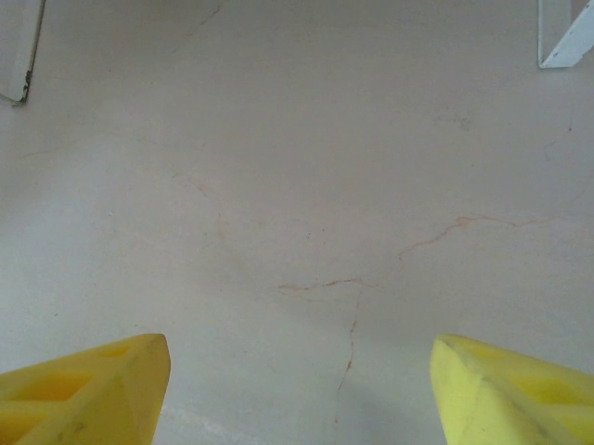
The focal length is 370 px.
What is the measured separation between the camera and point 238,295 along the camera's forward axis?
0.168 m

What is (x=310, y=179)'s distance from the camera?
0.168 m

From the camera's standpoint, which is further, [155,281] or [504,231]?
[155,281]

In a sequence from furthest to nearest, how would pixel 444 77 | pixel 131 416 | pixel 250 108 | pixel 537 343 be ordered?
pixel 250 108
pixel 444 77
pixel 537 343
pixel 131 416

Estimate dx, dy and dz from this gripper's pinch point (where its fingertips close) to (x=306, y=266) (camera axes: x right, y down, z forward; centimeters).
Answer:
(0.4, -1.4, 6.8)

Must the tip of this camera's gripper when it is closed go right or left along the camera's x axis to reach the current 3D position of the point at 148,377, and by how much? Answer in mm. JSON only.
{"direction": "left", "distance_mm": 35}

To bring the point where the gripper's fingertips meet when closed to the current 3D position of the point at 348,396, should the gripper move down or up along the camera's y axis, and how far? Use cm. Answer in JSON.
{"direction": "down", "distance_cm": 3.9}

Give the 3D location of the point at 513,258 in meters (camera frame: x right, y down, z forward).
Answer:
(0.087, 0.014, 0.144)

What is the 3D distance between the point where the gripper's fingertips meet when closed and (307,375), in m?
0.069

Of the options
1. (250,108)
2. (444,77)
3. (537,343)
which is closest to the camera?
(537,343)

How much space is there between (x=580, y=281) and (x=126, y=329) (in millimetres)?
198

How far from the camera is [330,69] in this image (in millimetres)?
173

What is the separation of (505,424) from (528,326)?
94 mm

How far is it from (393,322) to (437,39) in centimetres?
12.7

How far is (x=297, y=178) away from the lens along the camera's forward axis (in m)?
0.169

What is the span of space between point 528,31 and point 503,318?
0.121m

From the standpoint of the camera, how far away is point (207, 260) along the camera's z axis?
0.174m

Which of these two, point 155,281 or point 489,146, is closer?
point 489,146

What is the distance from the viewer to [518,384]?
0.229ft

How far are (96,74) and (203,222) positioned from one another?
0.371 feet

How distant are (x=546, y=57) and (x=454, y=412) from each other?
0.147 metres

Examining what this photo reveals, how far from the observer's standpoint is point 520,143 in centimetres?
14.9

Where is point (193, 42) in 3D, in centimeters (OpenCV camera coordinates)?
(-5.4, -9.7, 19.4)

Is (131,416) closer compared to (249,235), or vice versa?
(131,416)

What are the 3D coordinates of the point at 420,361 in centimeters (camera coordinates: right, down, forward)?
(5.1, 5.6, 14.6)

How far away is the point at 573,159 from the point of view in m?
0.144

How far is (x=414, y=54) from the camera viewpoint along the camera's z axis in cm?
16.5
